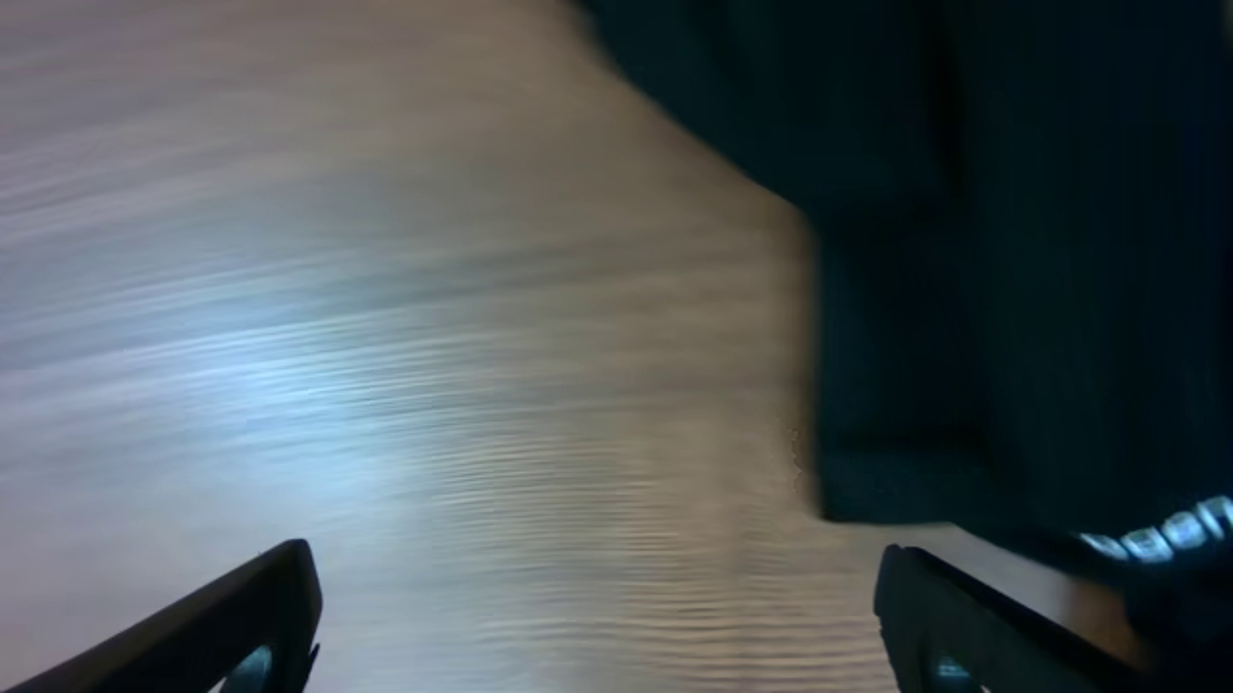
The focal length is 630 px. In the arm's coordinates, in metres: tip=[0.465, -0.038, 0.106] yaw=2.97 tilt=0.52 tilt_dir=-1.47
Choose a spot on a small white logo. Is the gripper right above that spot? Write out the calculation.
Small white logo: pixel (1168, 534)
Spot straight below the gripper: (662, 474)
Offset right in the picture ≈ 0.111 m
Offset up in the picture ≈ -0.001 m
Picture right, in the arm's axes = (cos(yaw), sin(yaw)) = (cos(2.97), sin(2.97)) = (-0.985, 0.171)
Picture up, in the arm's axes = (-sin(yaw), cos(yaw)) = (-0.171, -0.985)
Move = offset right × picture right + offset up × picture up = 0.111 × (-0.985, 0.171) + (-0.001) × (-0.171, -0.985) = (-0.109, 0.020) m
Goal = tip + move = (0.465, -0.038) + (-0.109, 0.020) = (0.356, -0.018) m
Distance to move = √((-0.109)² + 0.020²) = 0.111 m
Lined up (within 0.02 m)? 0.111 ≥ 0.02, so no
